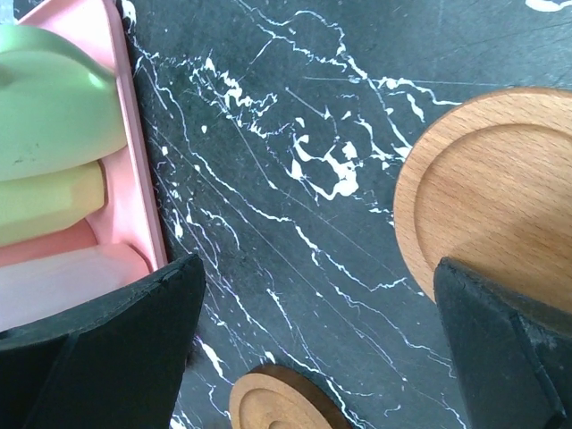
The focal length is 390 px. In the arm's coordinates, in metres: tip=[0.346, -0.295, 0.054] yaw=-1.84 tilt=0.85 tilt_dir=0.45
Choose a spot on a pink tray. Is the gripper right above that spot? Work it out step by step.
Pink tray: at (82, 20)
Going straight down, the gripper lands at: (367, 238)
Gap right in the picture ≈ -0.239 m
Gap up in the picture ≈ 0.120 m
Picture right, in the arm's axes = (cos(yaw), sin(yaw)) = (cos(-1.84), sin(-1.84)) = (-0.266, -0.964)
Picture up, in the arm's axes = (-sin(yaw), cos(yaw)) = (0.964, -0.266)
Move = gap right × picture right + gap up × picture up = -0.239 × (-0.266, -0.964) + 0.120 × (0.964, -0.266) = (0.179, 0.198) m
New position = tip + move = (0.346, -0.295) + (0.179, 0.198) = (0.525, -0.097) m
Length of the move = √(0.179² + 0.198²) = 0.267 m
Lined up (within 0.02 m)? 0.267 ≥ 0.02, so no
